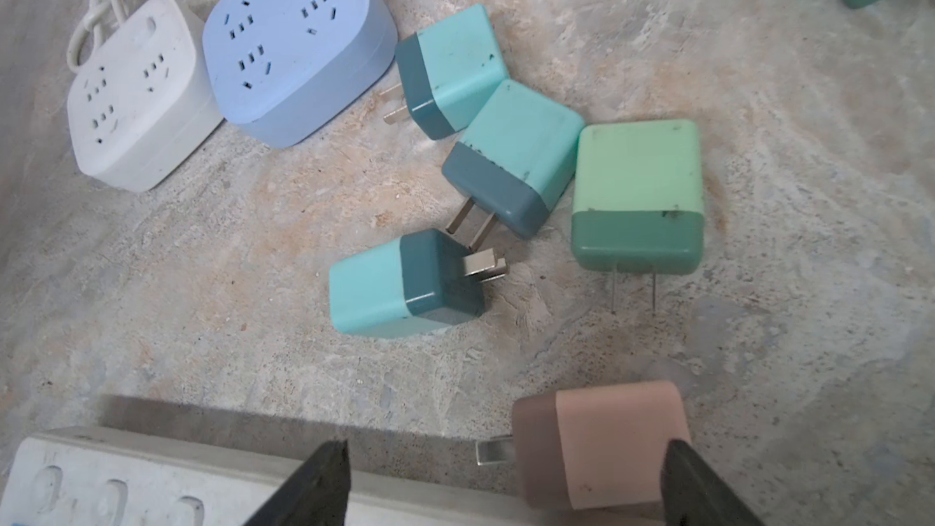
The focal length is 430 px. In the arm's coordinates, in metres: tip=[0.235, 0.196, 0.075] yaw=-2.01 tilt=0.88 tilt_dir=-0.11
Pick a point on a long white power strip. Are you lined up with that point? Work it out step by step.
Long white power strip: pixel (170, 491)
Going straight down, the gripper lands at: (530, 448)
Offset right in the image ≈ -0.144 m
Offset up in the image ≈ -0.019 m
Image right, in the arm's axes = (cos(yaw), sin(yaw)) = (cos(-2.01), sin(-2.01)) = (-0.425, -0.905)
Image up, in the arm's axes = (-sin(yaw), cos(yaw)) = (0.905, -0.425)
Move = offset right × image right + offset up × image up = -0.144 × (-0.425, -0.905) + (-0.019) × (0.905, -0.425) = (0.044, 0.138) m
Goal = tip + move = (0.235, 0.196) + (0.044, 0.138) = (0.279, 0.334) m
Length of the move = √(0.044² + 0.138²) = 0.145 m
Lined up (within 0.02 m)? 0.145 ≥ 0.02, so no
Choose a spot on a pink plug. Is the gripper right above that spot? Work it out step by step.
Pink plug: pixel (606, 445)
Going straight down, the gripper lands at: (530, 448)
Offset right in the image ≈ 0.022 m
Offset up in the image ≈ 0.001 m
Image right, in the arm's axes = (cos(yaw), sin(yaw)) = (cos(-2.01), sin(-2.01)) = (-0.425, -0.905)
Image up, in the arm's axes = (-sin(yaw), cos(yaw)) = (0.905, -0.425)
Move = offset right × image right + offset up × image up = 0.022 × (-0.425, -0.905) + 0.001 × (0.905, -0.425) = (-0.008, -0.020) m
Goal = tip + move = (0.235, 0.196) + (-0.008, -0.020) = (0.227, 0.176) m
Length of the move = √((-0.008)² + (-0.020)²) = 0.022 m
Lined up (within 0.02 m)? 0.022 ≥ 0.02, so no
